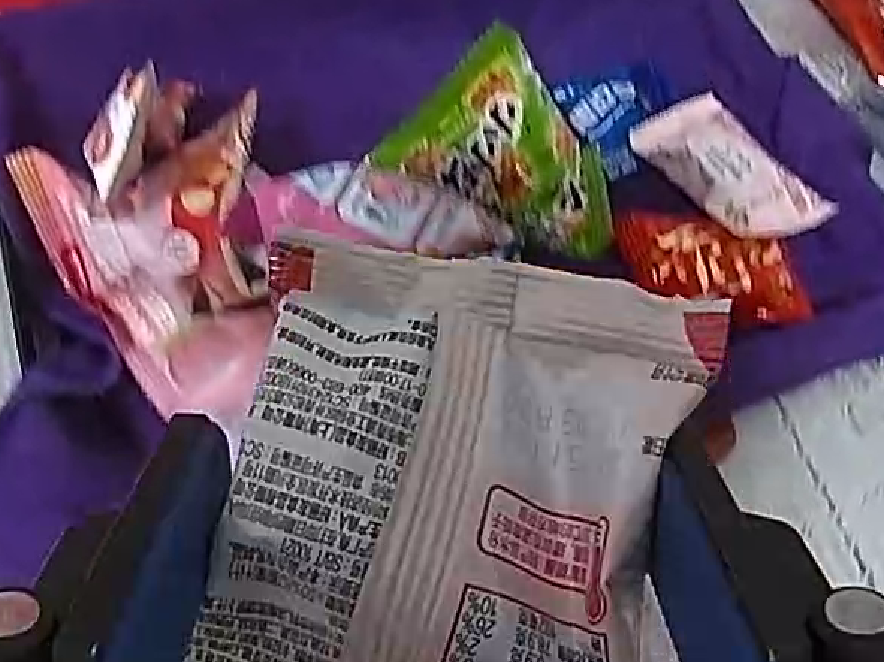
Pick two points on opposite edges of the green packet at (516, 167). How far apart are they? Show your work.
Real span ≈ 8.1 cm
Edges: (436, 91), (603, 251)
Span in the image = √((603 − 436)² + (251 − 91)²) = 231 px
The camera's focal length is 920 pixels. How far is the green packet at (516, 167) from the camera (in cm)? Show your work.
Depth = focal length × real span ÷ span in the image = 920 × 8.1 ÷ 231 = 32.3 cm
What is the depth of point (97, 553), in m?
0.086
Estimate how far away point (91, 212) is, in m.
0.244
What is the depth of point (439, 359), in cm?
12.3
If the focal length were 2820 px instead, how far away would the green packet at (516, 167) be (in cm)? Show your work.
Depth = focal length × real span ÷ span in the image = 2820 × 8.1 ÷ 231 = 98.9 cm
